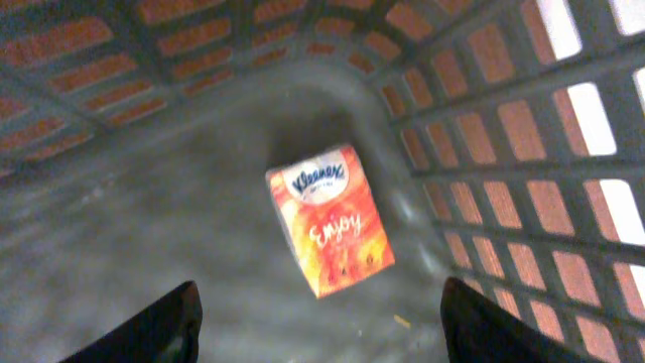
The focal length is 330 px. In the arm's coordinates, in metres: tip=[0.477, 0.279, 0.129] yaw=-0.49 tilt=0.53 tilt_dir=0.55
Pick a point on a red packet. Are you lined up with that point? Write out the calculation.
Red packet: pixel (320, 193)
Spot straight below the gripper: (272, 237)
Offset right in the image ≈ 0.023 m
Offset up in the image ≈ 0.028 m
Image right, in the arm's axes = (cos(yaw), sin(yaw)) = (cos(-0.49), sin(-0.49)) = (0.882, -0.471)
Image up, in the arm's axes = (-sin(yaw), cos(yaw)) = (0.471, 0.882)
Move = offset right · image right + offset up · image up = 0.023 · (0.882, -0.471) + 0.028 · (0.471, 0.882) = (0.033, 0.014) m
New position = tip + move = (0.477, 0.279) + (0.033, 0.014) = (0.510, 0.293) m
Distance to move = √(0.033² + 0.014²) = 0.036 m
Lined up (within 0.02 m)? 0.036 ≥ 0.02, so no
